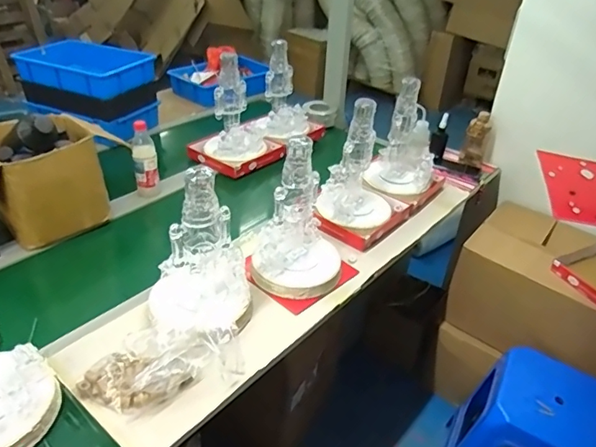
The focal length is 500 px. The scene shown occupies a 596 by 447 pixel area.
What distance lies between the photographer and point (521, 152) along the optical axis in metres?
1.695

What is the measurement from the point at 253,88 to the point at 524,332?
137.1cm

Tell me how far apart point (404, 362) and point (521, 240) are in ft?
1.985

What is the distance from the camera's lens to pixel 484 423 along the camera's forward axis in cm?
126.6

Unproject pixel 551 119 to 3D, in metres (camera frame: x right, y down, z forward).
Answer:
(0.823, -0.337, 1.617)

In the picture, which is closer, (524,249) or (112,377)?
(112,377)

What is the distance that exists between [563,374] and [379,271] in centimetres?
61.8

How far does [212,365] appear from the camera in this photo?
0.928m

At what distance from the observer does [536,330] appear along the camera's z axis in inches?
55.91

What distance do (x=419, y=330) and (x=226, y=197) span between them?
0.866 m

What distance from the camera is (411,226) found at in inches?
54.72

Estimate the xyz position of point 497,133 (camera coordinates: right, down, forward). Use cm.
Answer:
(68.9, -31.0, 172.2)

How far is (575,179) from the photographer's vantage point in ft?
3.712

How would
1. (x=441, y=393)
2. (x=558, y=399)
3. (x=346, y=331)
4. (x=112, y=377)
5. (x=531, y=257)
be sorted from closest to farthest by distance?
(x=112, y=377) → (x=558, y=399) → (x=531, y=257) → (x=441, y=393) → (x=346, y=331)

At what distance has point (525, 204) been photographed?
1.717 meters

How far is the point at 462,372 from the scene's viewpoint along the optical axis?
160.1 cm

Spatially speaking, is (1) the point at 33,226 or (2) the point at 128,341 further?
(1) the point at 33,226

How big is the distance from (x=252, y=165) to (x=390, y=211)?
1.546ft

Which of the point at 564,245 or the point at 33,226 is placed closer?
the point at 33,226

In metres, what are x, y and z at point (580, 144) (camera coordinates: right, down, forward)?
(0.897, -0.249, 1.581)

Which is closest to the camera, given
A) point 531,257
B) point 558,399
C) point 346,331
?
point 558,399

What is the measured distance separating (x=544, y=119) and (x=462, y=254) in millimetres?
534

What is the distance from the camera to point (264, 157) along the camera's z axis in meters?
1.591
